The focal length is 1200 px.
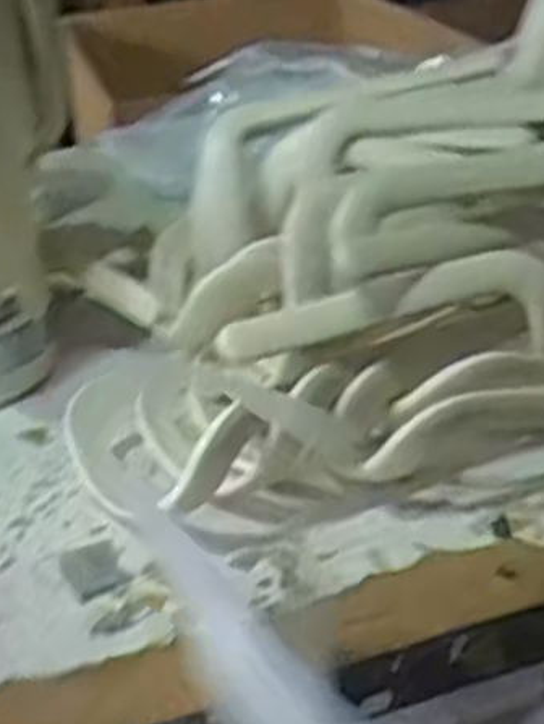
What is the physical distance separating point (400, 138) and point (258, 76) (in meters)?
0.678

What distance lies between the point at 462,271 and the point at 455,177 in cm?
11.2

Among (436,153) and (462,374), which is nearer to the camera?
(462,374)

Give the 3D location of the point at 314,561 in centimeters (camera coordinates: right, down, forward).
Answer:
(2.3, 10.6, 63.8)

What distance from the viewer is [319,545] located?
64.6cm

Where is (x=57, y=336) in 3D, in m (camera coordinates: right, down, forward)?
(-0.162, -0.019, 0.903)

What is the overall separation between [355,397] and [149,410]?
5.55 inches

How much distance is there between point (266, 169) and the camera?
760 mm

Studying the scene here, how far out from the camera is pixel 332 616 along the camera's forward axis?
0.579m

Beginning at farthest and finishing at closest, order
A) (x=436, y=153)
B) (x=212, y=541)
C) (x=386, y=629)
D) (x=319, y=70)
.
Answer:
(x=319, y=70), (x=436, y=153), (x=212, y=541), (x=386, y=629)

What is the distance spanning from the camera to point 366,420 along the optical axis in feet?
2.356

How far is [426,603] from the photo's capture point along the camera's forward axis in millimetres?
602

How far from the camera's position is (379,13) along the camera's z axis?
1.885 m

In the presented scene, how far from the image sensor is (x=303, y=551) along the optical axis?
645mm

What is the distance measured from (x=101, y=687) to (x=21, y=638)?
6.7cm

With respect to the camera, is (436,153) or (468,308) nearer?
(468,308)

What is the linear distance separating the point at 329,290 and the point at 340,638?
184mm

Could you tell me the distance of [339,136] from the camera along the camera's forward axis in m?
0.726

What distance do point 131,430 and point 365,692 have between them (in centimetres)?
22.8

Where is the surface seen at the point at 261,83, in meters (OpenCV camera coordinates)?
(-0.012, -0.317, 1.385)

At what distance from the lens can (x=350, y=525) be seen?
0.656 m

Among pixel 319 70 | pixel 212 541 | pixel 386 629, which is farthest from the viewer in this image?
pixel 319 70
